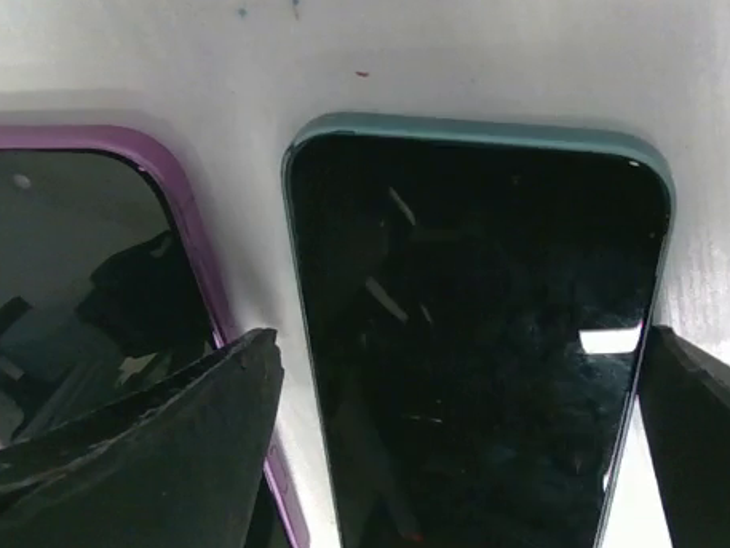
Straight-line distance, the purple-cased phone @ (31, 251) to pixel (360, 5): 9.0 centimeters.
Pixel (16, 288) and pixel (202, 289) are 4.3 centimeters apart.
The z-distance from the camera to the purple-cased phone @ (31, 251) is 15.7 centimeters.
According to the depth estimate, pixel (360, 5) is 11.6 centimeters from the camera.
